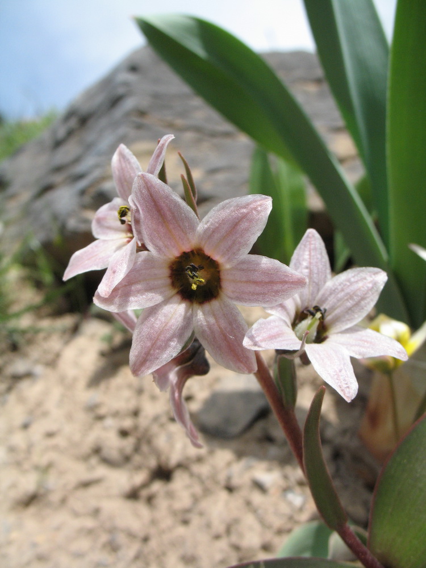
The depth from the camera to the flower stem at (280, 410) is 8.7 cm.
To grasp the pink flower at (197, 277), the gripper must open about 2.5 cm.
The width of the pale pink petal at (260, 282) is 0.7 cm.
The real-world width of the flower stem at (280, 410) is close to 0.3 cm.
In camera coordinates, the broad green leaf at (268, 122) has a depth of 16.3 cm.
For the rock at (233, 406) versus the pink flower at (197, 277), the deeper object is the rock.
